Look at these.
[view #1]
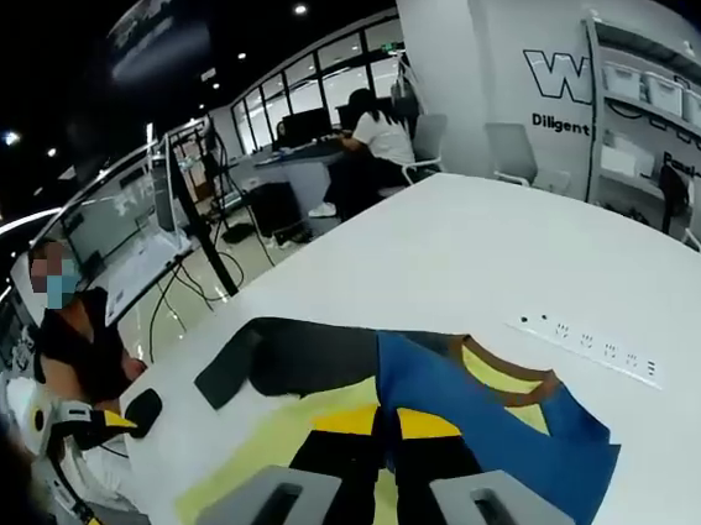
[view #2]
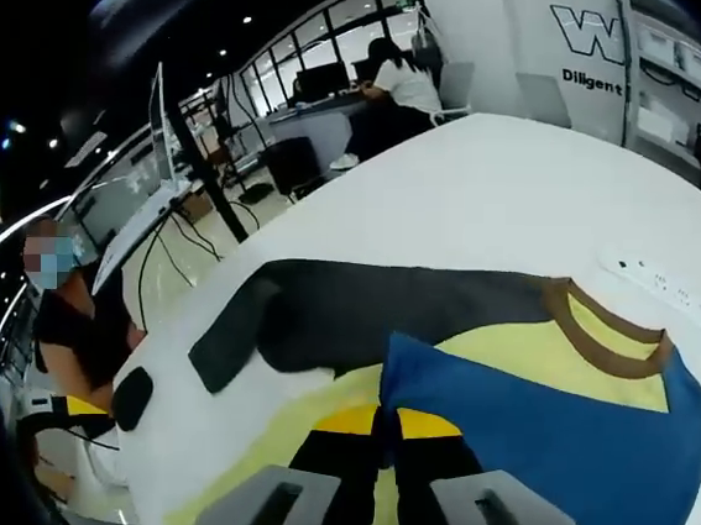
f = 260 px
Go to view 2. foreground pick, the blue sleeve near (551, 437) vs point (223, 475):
The blue sleeve near (551, 437).
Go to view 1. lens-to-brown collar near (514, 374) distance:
23 cm.
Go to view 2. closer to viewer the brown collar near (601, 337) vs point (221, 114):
The brown collar near (601, 337).
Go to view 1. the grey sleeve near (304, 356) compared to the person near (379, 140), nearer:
The grey sleeve.
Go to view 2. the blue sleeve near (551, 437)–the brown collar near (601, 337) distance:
9 cm.
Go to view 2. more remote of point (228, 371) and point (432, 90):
Point (432, 90).
